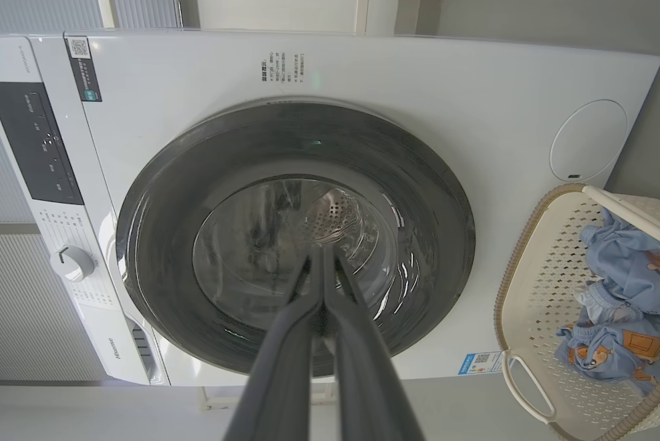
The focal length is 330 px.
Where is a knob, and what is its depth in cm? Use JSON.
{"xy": [71, 261], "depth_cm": 42.8}
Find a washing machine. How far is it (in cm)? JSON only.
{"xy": [216, 148], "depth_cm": 34.3}
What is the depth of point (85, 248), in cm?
43.5
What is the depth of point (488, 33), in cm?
72.1
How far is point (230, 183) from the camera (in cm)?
37.8
